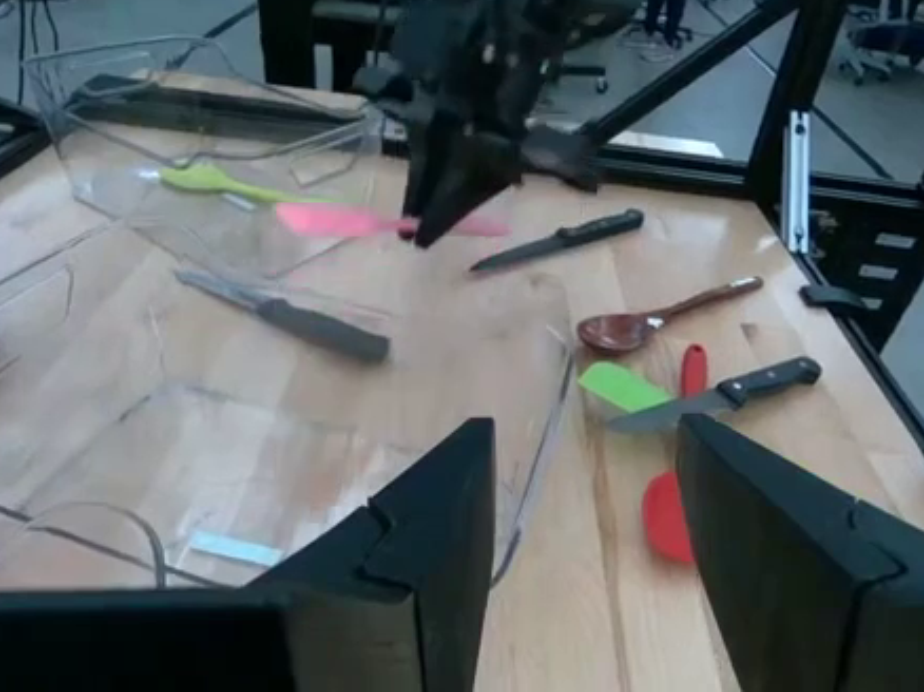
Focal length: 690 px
how far forward must the claw go to be level with the red spatula @ (669, 545)
Use a full sentence.
The along-axis distance from the fingertips to the red spatula @ (669, 545) works out to 187 mm.
How far should the fingers shift up or down, in the wrist frame, to be in line with the red spatula @ (669, 545)? Use a full sentence.
According to the wrist camera, the red spatula @ (669, 545) sits relative to the claw's center line at 168 mm down.
My fingers vs the brown spoon: how far apart, left to right? Use a full sentence.
Seen from the wrist camera, the brown spoon is offset from the fingertips by 56 mm to the right.
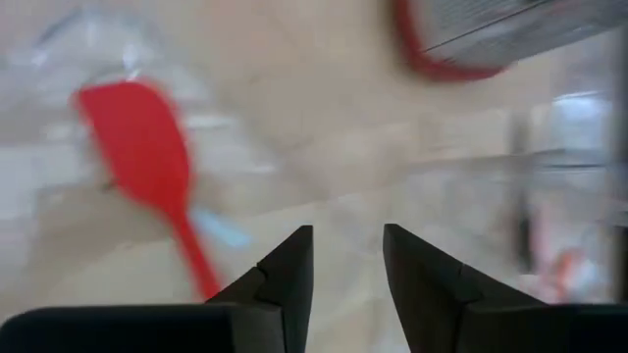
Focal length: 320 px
how far forward must the claw go to be level with the red utensil
Use a full sentence.
The along-axis distance from the fingertips to the red utensil works out to 63 mm.
How far should the fingers shift up or down, in the wrist frame, to be in line with the red utensil? Use a full sentence.
According to the wrist camera, the red utensil sits relative to the claw's center line at 32 mm up.
My fingers vs the red utensil: how far apart, left to right? Use a full sentence.
Seen from the wrist camera, the red utensil is offset from the fingertips by 104 mm to the left.
